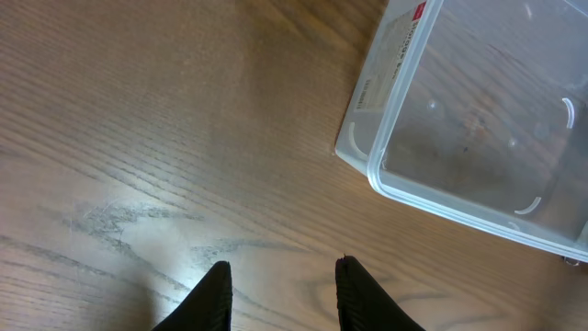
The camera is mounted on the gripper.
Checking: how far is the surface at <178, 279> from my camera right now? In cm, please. 27.3 cm
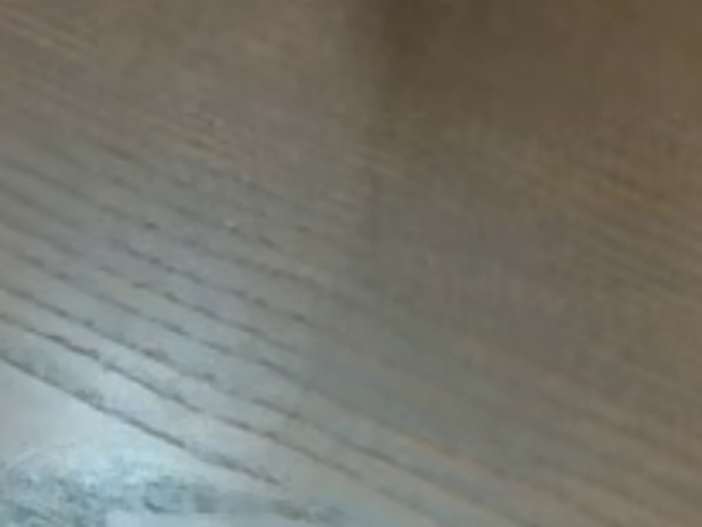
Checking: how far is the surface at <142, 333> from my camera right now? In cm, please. 26.6 cm
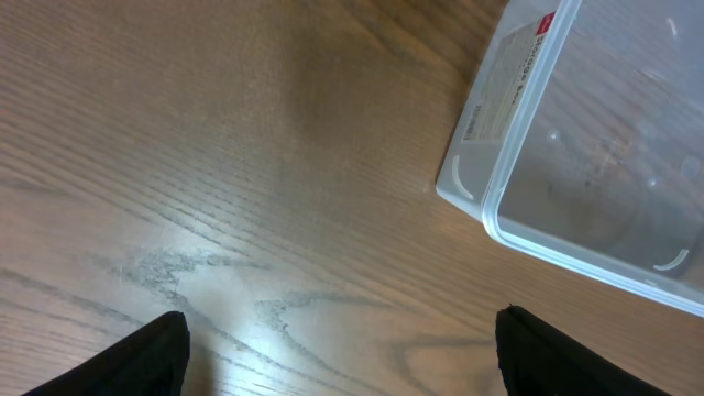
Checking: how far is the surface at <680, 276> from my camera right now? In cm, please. 35.8 cm
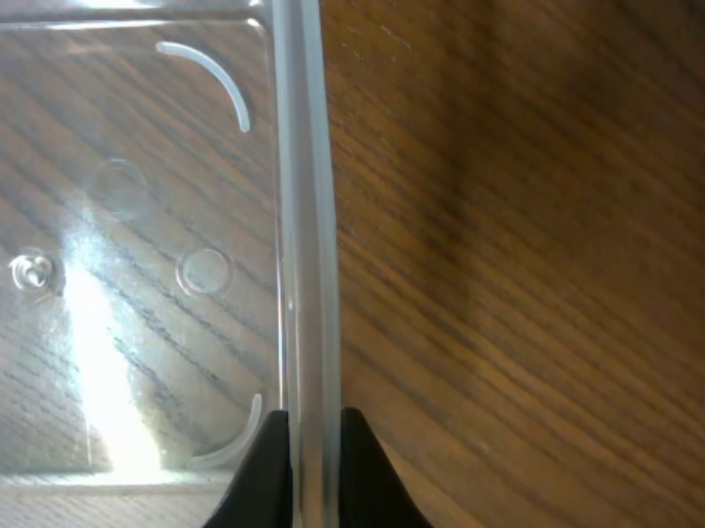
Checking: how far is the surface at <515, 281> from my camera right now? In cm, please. 17.5 cm
